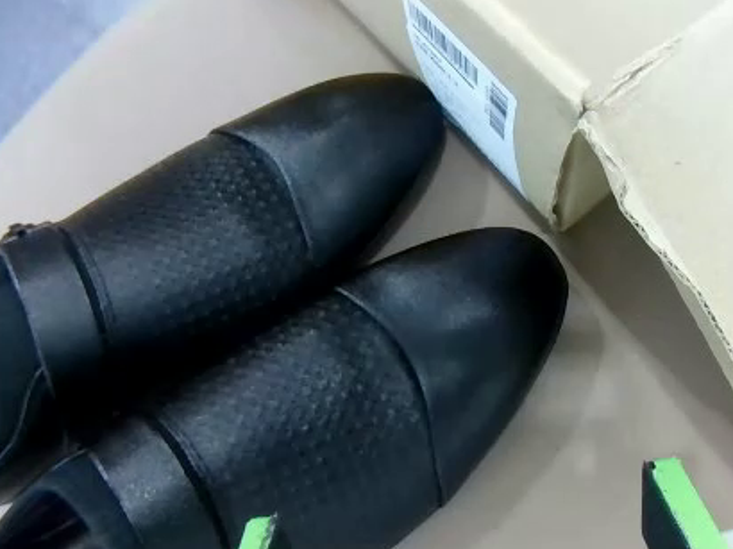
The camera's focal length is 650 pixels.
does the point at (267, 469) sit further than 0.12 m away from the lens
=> yes
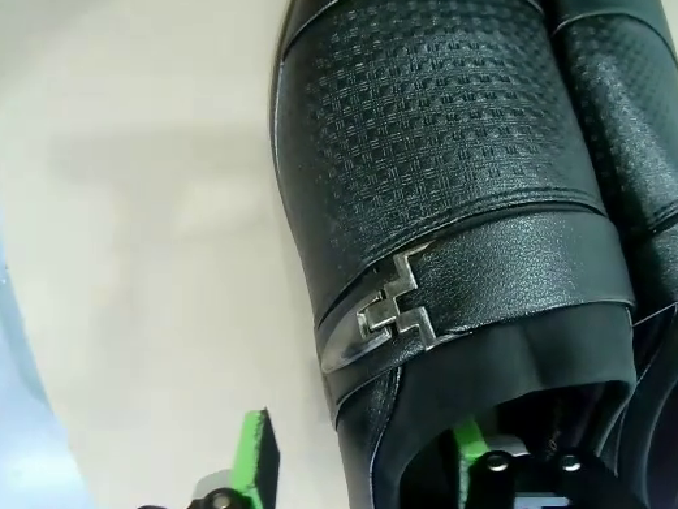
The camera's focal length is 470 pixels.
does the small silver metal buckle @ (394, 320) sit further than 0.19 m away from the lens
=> no
